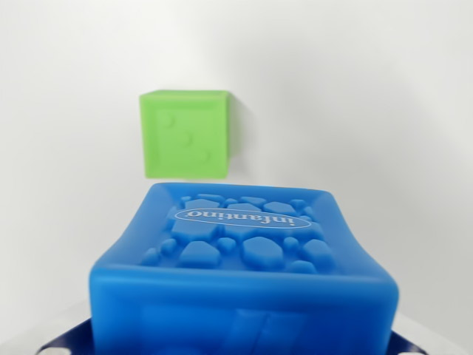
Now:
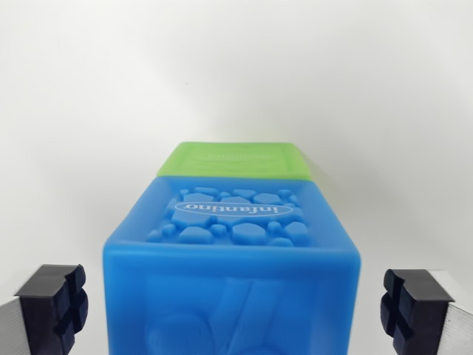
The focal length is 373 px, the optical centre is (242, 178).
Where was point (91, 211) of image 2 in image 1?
[102, 136]
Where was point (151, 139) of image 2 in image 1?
[139, 89]
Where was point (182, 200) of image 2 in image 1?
moved
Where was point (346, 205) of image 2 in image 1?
[263, 131]
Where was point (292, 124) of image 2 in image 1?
[226, 78]
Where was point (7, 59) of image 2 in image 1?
[50, 39]
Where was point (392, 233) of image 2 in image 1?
[294, 149]
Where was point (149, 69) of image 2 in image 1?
[137, 44]
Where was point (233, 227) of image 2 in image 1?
moved
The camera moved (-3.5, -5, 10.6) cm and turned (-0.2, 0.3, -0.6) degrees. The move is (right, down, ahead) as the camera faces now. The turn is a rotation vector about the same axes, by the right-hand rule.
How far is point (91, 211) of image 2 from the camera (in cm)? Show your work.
Same point in image 1: (102, 136)
Lens distortion: small
With the camera's turn undone = (102, 136) rotated by (0.2, -0.3, 0.6) degrees = (100, 133)
Disparity in y = 133 - 211 = -78 px
Pixels from centre = 133 - 178 = -45 px
Depth = (focal length * move down - pixels from centre * move ahead) / disparity = (373 * (-5) - (-45) * 10.6) / (-78) = (-1865 - (-477)) / (-78) = -1388 / (-78) = 17.8 cm
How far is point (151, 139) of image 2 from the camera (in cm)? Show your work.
Same point in image 1: (139, 89)
Lens distortion: small
With the camera's turn undone = (139, 89) rotated by (0.2, -0.3, 0.6) degrees = (138, 86)
Disparity in y = 86 - 139 = -53 px
Pixels from centre = 86 - 178 = -92 px
Depth = (focal length * move down - pixels from centre * move ahead) / disparity = (373 * (-5) - (-92) * 10.6) / (-53) = (-1865 - (-975.2)) / (-53) = -889.8 / (-53) = 16.8 cm
